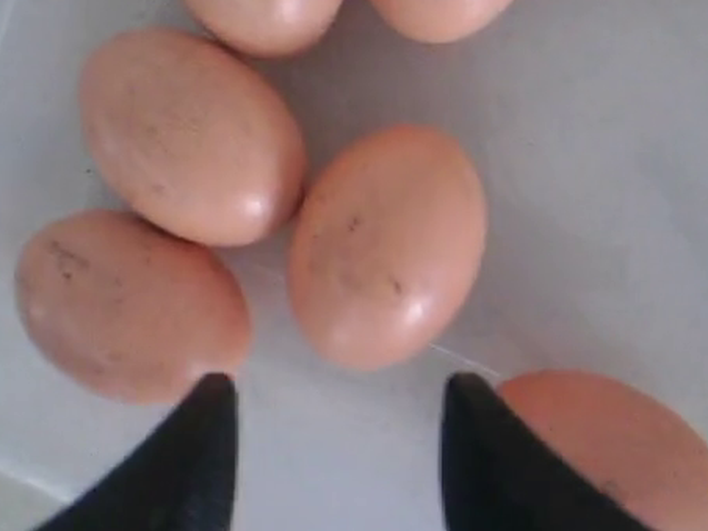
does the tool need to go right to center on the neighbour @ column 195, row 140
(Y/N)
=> N
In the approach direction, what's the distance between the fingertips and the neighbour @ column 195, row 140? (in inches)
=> 2.2 in.
